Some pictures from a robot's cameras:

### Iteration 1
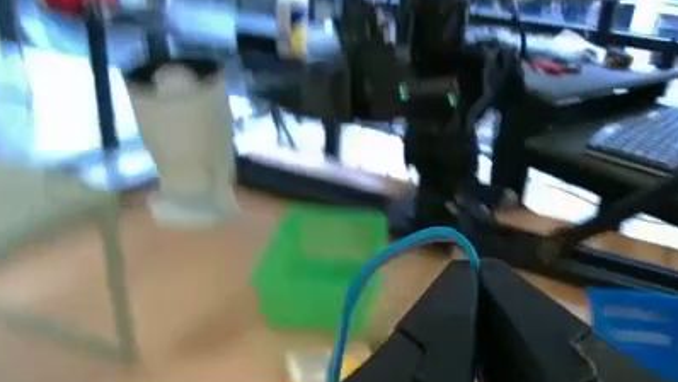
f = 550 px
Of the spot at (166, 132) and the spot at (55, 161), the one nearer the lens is the spot at (166, 132).
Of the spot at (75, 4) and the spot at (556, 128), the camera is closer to the spot at (556, 128).
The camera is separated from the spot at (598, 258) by 63.4 centimeters.
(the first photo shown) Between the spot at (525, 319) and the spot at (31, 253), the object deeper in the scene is the spot at (31, 253).

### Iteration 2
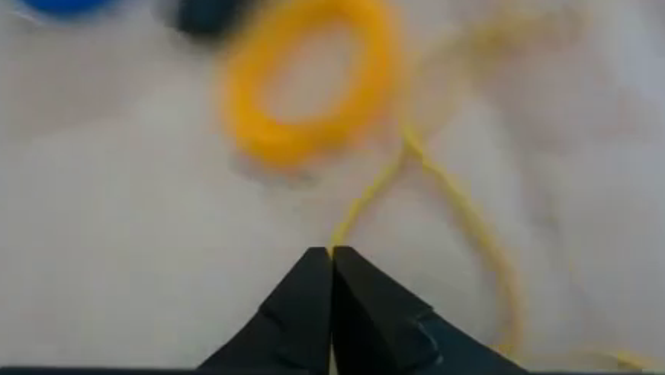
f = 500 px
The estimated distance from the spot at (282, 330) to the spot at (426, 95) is 8.6 centimeters.
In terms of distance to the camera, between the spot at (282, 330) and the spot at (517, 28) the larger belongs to the spot at (517, 28).

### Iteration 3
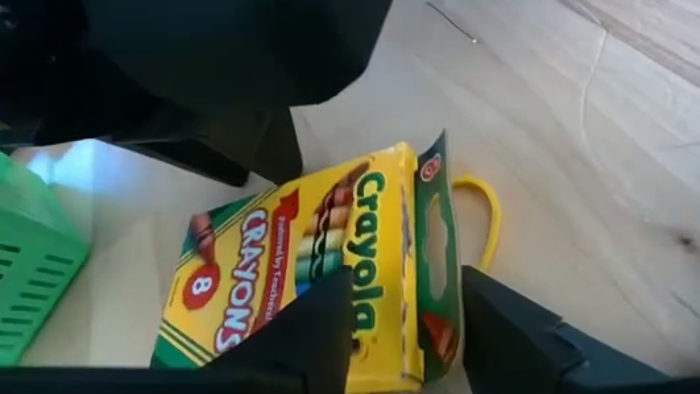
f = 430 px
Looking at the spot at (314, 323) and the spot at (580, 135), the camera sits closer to the spot at (314, 323).
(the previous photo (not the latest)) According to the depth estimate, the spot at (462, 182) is 12.5 centimeters from the camera.
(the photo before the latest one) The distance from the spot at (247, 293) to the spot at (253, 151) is 3.7 centimeters.
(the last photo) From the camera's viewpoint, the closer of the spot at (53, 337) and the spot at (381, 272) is the spot at (381, 272).
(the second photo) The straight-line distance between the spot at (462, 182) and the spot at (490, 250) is 1.8 centimeters.
